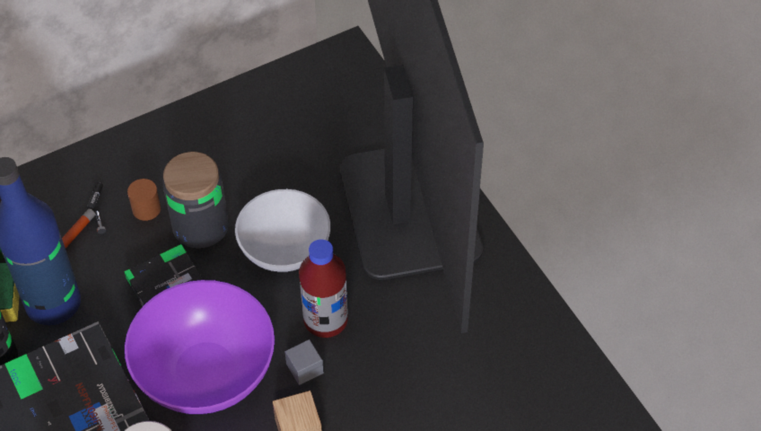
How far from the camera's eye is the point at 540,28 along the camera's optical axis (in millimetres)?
3284

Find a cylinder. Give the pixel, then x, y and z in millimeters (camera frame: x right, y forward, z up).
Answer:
(144, 199), at (-330, 1959, 22)

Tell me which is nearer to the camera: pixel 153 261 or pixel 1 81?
pixel 153 261

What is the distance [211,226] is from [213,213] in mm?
27

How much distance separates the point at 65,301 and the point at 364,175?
18.06 inches

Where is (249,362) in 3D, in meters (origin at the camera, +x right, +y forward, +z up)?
(-0.171, 1.844, -0.193)

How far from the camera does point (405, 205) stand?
1.94 metres

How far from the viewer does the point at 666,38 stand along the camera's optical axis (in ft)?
10.71

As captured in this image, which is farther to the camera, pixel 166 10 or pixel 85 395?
pixel 166 10

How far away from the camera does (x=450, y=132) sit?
5.050ft

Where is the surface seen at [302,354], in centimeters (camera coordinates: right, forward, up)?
(-10.1, 182.3, -18.0)

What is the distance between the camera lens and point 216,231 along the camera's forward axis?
194.3 cm

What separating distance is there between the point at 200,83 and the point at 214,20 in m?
0.14

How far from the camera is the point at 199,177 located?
1.88 metres

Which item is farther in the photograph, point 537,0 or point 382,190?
point 537,0

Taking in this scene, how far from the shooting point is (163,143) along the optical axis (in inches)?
81.65

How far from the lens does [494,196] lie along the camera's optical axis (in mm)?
3002

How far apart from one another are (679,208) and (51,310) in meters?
1.55

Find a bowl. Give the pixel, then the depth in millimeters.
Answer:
(281, 228), 1978 millimeters
